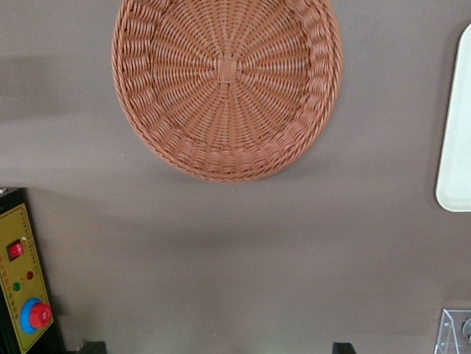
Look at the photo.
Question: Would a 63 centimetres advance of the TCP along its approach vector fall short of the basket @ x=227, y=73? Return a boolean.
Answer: False

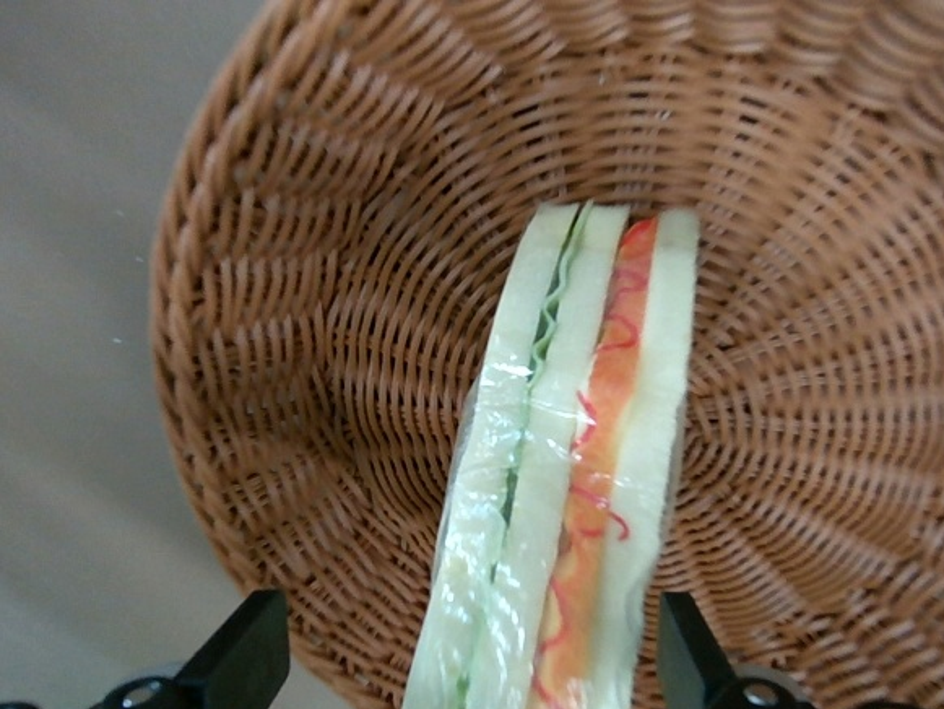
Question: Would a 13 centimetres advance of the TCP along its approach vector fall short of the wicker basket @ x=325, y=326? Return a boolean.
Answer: False

